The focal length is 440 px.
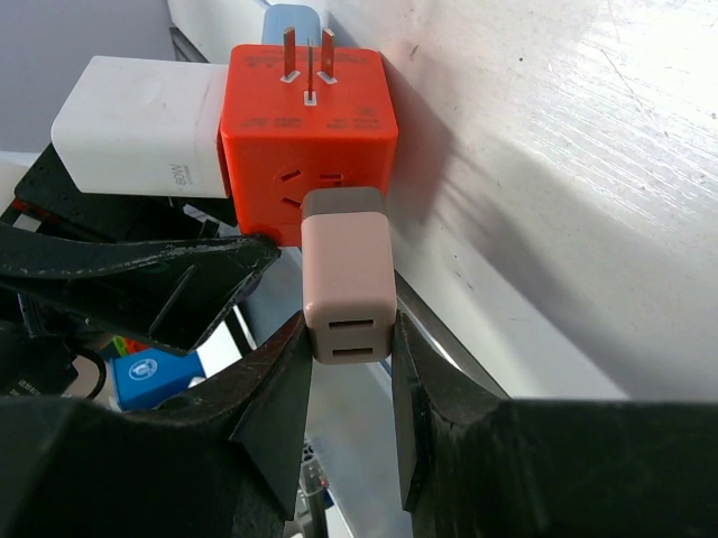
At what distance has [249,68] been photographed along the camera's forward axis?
0.161 m

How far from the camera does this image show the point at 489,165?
146mm

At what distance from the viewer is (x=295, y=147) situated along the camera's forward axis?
0.482 ft

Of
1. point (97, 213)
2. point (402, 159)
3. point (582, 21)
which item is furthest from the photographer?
point (97, 213)

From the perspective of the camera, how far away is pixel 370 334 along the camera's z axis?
11.9 centimetres

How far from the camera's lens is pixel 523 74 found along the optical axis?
12.2cm

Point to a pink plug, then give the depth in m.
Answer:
(350,280), 0.122 m

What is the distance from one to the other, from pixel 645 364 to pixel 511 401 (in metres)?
0.106

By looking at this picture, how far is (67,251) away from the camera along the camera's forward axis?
183mm

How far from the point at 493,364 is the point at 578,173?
93 mm

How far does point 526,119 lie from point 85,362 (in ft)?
1.052

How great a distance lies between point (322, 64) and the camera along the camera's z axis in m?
0.163

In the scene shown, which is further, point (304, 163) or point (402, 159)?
point (402, 159)

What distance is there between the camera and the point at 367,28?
183 mm

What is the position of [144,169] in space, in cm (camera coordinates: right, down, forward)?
(-8.1, -3.5, 15.9)

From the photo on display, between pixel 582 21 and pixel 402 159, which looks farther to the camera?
pixel 402 159

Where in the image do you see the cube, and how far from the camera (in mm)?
(309, 122), 148 mm

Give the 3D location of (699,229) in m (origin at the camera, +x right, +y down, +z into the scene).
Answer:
(0.072, -0.008, 0.095)

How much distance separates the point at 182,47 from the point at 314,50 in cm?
50.4
